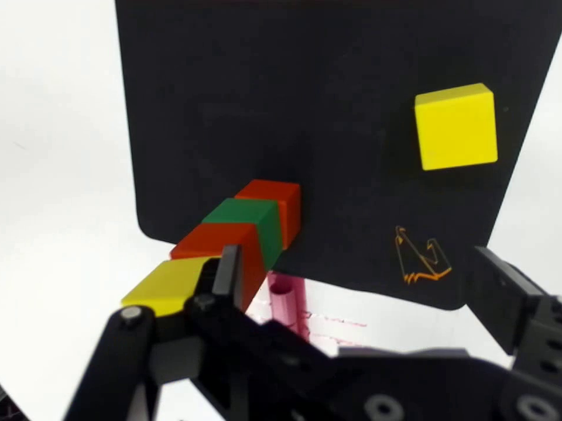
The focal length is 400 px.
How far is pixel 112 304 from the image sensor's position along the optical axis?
1.832 ft

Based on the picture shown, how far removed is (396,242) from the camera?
38.8 centimetres

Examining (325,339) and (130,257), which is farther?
(130,257)

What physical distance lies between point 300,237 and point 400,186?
0.12 m

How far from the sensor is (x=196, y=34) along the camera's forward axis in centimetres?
36.3

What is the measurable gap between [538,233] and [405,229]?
107 mm

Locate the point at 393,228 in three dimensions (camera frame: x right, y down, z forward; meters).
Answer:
(0.107, 0.018, 0.384)

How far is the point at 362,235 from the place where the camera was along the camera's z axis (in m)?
0.40

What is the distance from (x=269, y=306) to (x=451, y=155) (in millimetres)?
275

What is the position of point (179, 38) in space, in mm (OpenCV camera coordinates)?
(-94, -160, 370)

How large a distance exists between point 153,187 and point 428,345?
13.61 inches

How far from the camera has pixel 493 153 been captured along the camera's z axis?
284mm

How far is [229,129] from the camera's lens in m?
0.39

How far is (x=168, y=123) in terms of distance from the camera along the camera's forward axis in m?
0.41

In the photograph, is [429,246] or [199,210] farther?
[199,210]

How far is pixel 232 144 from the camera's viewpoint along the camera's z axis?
1.303ft

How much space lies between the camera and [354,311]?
0.44 m

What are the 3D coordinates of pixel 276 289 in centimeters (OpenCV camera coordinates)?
(-0.5, 8.8, 44.7)

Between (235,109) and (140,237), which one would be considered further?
(140,237)

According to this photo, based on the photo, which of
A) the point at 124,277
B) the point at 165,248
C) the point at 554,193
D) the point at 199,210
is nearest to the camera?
the point at 554,193

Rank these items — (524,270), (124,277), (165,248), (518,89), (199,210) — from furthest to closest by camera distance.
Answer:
1. (124,277)
2. (165,248)
3. (199,210)
4. (524,270)
5. (518,89)

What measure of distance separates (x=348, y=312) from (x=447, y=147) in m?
0.22

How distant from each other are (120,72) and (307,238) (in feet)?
0.84
